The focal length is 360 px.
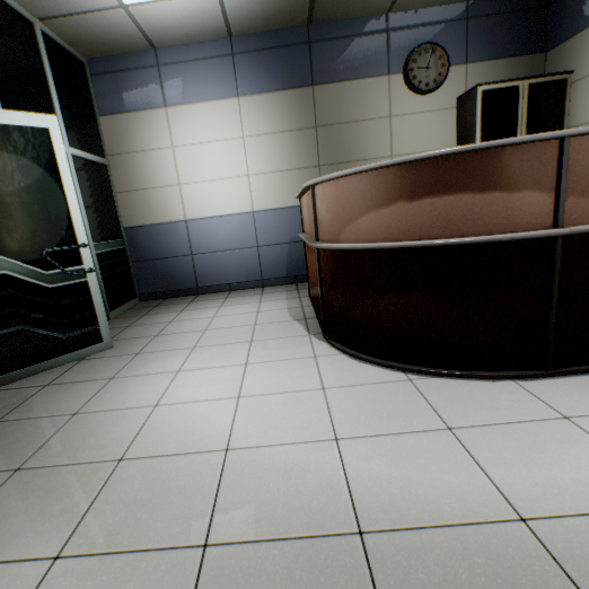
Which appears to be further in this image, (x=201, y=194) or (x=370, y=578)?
(x=201, y=194)

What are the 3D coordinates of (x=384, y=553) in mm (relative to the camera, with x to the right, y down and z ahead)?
(263, 768, 1045)

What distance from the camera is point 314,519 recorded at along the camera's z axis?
3.88ft

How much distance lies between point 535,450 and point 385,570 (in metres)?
0.83

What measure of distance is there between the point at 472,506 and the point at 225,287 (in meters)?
4.65

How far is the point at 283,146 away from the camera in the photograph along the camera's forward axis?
5123 mm

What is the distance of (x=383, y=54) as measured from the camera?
16.3 feet

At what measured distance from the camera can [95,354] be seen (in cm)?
313

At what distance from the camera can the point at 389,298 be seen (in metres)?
2.19

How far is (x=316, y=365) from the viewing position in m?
2.44

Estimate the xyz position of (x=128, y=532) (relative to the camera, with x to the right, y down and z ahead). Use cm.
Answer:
(-58, 83, 118)

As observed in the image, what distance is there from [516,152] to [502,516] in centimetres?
154

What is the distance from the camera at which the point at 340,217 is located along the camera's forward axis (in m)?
2.36

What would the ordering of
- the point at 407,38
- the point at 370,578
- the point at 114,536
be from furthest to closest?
the point at 407,38 > the point at 114,536 > the point at 370,578

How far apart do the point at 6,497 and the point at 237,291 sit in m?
4.08

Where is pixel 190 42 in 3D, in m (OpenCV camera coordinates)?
(-1.36, -3.23, 4.77)

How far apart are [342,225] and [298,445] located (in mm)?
1384

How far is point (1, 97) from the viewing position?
3141 millimetres

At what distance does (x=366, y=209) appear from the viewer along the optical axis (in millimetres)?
2173

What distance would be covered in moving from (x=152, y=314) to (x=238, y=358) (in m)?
2.28

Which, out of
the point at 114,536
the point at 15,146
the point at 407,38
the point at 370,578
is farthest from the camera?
the point at 407,38

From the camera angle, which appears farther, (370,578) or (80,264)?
(80,264)

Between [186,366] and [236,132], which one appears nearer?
[186,366]
